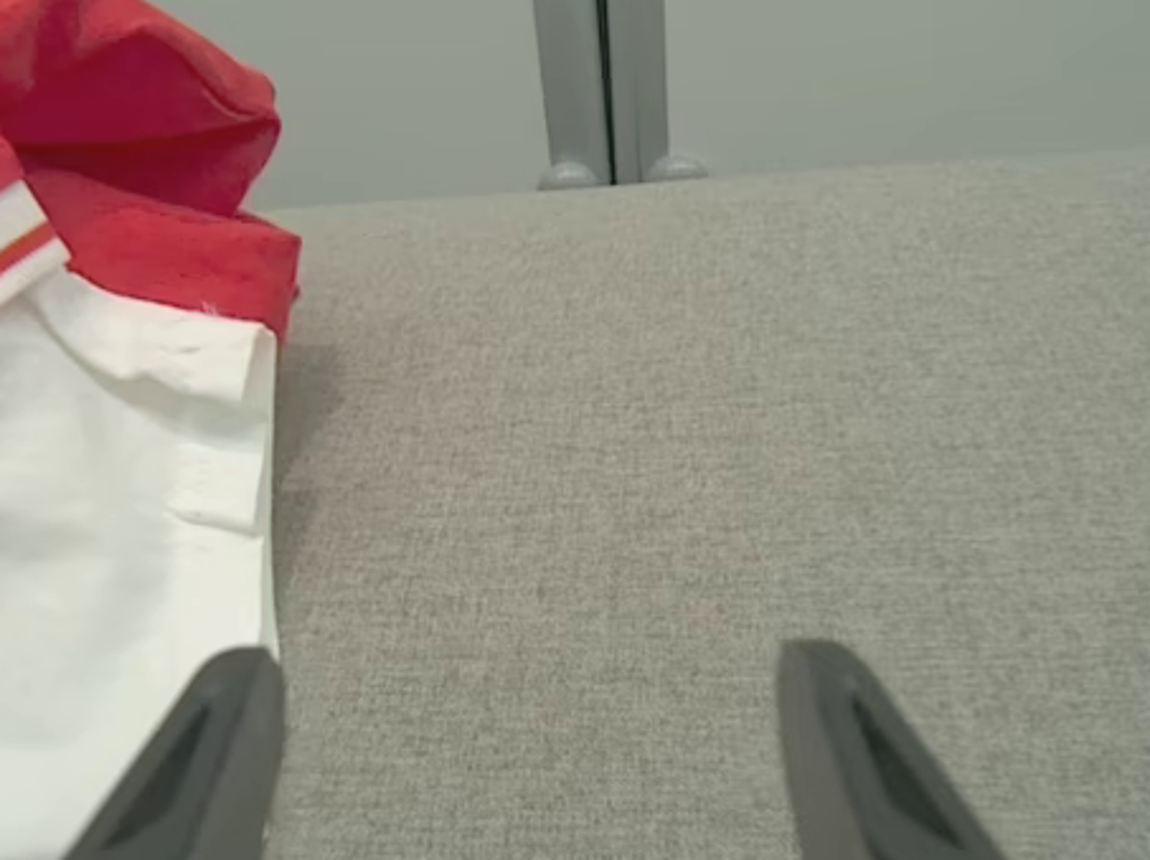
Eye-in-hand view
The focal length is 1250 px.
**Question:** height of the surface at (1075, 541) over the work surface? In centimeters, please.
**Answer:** 0.0 cm.

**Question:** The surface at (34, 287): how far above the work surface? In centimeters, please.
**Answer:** 6.2 cm.

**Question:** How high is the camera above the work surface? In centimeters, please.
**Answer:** 17.5 cm.

